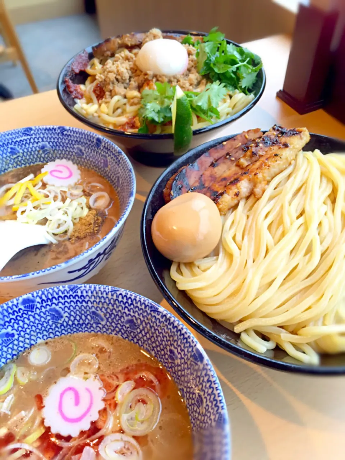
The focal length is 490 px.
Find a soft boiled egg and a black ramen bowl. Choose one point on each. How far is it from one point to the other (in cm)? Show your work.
Soft boiled egg: pixel (187, 228), depth: about 34.6 cm
Black ramen bowl: pixel (148, 142), depth: about 43.6 cm
Offset in the image plane: about 8.1 cm
Depth offset = 43.6 - 34.6 = 9.0 cm
Distance = sqrt(offset in the image plane^2 + depth offset^2) = sqrt(8.1^2 + 9.0^2) = 12.1 cm
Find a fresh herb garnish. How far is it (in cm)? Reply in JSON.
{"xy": [165, 98], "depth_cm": 45.6}
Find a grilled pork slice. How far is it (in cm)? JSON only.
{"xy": [207, 162], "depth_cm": 40.6}
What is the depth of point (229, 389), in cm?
34.5
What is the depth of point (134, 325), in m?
0.317
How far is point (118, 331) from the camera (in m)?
0.326
